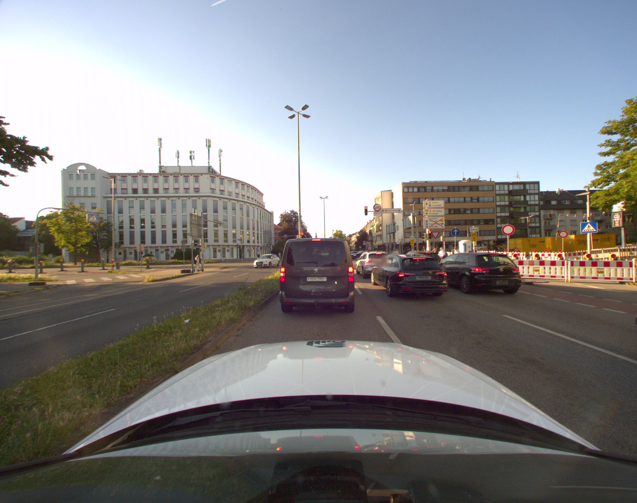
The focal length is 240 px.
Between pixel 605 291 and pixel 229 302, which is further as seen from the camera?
pixel 605 291

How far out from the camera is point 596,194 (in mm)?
17455

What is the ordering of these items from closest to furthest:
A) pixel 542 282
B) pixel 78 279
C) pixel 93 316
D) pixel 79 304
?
pixel 93 316, pixel 79 304, pixel 542 282, pixel 78 279

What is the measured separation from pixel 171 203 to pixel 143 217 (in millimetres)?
6800

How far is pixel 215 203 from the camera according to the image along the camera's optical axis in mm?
58544

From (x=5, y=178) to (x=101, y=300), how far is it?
9.50m

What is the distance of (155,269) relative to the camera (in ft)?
100

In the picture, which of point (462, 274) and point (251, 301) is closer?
point (251, 301)

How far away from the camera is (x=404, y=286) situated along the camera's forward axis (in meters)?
7.30

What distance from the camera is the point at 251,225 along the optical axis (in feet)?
222

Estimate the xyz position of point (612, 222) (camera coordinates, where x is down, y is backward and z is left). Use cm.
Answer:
(-271, -2370, -2882)

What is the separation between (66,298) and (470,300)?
16.1 meters

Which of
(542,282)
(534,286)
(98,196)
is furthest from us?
(98,196)

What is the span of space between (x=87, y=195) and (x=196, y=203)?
23.5 metres

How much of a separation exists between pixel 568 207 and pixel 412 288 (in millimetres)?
80389

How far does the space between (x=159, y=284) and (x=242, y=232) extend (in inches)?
2067

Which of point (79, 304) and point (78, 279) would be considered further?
point (78, 279)

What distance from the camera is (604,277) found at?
1068cm

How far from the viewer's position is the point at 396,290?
7.54 m

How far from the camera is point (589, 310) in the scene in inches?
236

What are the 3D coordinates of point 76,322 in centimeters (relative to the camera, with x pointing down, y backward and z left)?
(174, -583, 602)

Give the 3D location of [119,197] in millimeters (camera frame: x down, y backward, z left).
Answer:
(-12094, -55530, 47337)

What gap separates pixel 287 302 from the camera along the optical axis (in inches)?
219
